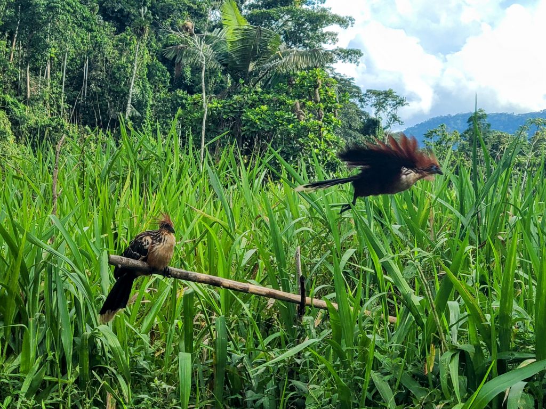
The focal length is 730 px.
The distance from the camera to the wooden perch is 3.1 metres.
The true length of the wooden perch, not its pixel size, is 1.3 metres.
